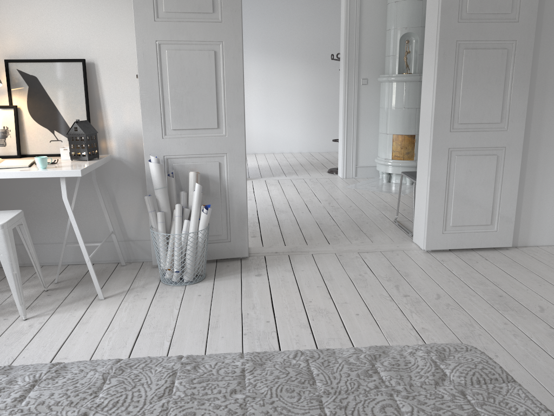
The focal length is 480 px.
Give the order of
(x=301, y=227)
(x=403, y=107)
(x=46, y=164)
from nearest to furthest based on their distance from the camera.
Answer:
(x=46, y=164)
(x=301, y=227)
(x=403, y=107)

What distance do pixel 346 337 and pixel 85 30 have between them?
8.07 ft

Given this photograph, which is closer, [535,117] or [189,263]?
[189,263]

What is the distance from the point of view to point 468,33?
10.5ft

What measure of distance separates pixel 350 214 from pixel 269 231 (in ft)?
3.04

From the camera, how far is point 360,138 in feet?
21.1

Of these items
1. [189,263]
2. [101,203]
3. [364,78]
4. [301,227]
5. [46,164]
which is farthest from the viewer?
[364,78]

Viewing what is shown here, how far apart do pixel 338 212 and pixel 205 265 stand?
78.3 inches

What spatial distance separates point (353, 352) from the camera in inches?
43.9

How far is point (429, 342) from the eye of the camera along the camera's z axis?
2302 millimetres

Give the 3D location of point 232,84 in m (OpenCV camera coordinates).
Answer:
(-0.29, -0.80, 3.15)

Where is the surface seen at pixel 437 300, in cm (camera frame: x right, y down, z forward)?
(92, 54, 275)

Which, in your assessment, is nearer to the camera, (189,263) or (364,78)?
(189,263)

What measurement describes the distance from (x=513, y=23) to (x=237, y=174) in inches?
82.9

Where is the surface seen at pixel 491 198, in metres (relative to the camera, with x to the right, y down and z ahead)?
(1.56, -0.06, 3.48)

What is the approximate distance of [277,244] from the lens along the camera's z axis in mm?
3799

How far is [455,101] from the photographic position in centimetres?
330

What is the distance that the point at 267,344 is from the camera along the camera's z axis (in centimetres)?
230

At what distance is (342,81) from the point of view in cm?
631

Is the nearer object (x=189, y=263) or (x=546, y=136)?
(x=189, y=263)

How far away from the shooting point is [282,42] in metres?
8.72

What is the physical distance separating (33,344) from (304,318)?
1.35m

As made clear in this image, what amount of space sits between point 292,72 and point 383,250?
5.97 meters
